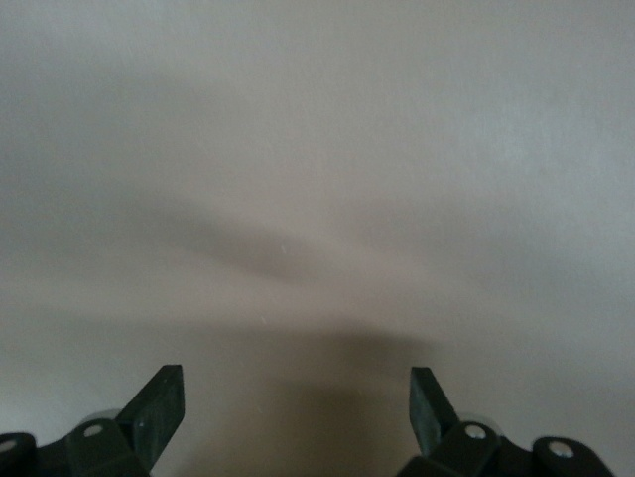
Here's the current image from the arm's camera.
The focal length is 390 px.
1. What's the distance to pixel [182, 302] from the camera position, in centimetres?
27.7 centimetres
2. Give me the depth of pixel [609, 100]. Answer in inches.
9.2 inches
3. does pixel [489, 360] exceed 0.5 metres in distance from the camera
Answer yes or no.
no
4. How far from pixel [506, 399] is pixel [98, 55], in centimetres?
37.5 centimetres
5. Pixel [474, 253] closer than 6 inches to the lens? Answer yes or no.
no
